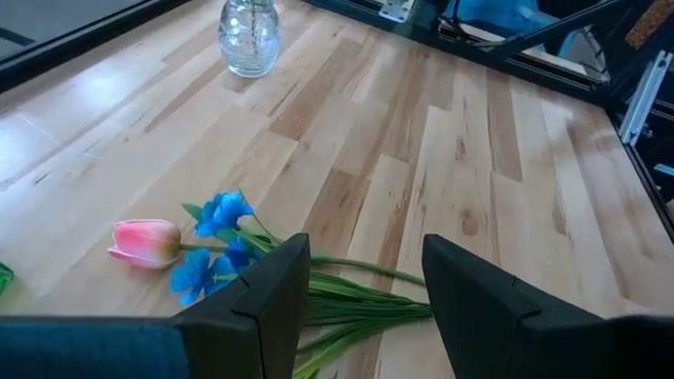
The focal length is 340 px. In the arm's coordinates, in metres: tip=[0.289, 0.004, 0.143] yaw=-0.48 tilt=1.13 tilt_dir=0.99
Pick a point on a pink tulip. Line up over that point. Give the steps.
Pink tulip: at (145, 246)
Going straight down, the gripper lands: below the image
Offset right in the image: about -0.120 m
Offset up in the image: about 0.072 m
Image right, in the arm's axes = (cos(yaw), sin(yaw)) = (cos(-0.48), sin(-0.48)) = (0.887, -0.462)
Image up, in the arm's axes = (-sin(yaw), cos(yaw)) = (0.462, 0.887)
Move = offset right * image right + offset up * image up = -0.120 * (0.887, -0.462) + 0.072 * (0.462, 0.887) = (-0.073, 0.119) m
New position = tip + move = (0.289, 0.004) + (-0.073, 0.119) = (0.216, 0.123) m
Length of the move = sqrt((-0.073)^2 + 0.119^2) = 0.140 m
Lined up before the move (within 0.02 m)? 0.140 >= 0.02, so no
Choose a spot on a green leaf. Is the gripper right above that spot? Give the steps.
Green leaf: at (193, 210)
Going straight down, the gripper lands: below the image
Offset right in the image: about -0.096 m
Offset up in the image: about 0.101 m
Image right, in the arm's axes = (cos(yaw), sin(yaw)) = (cos(-0.48), sin(-0.48)) = (0.887, -0.462)
Image up, in the arm's axes = (-sin(yaw), cos(yaw)) = (0.462, 0.887)
Move = offset right * image right + offset up * image up = -0.096 * (0.887, -0.462) + 0.101 * (0.462, 0.887) = (-0.038, 0.134) m
New position = tip + move = (0.289, 0.004) + (-0.038, 0.134) = (0.251, 0.138) m
Length of the move = sqrt((-0.038)^2 + 0.134^2) = 0.139 m
Lined up (within 0.02 m)? 0.139 >= 0.02, so no
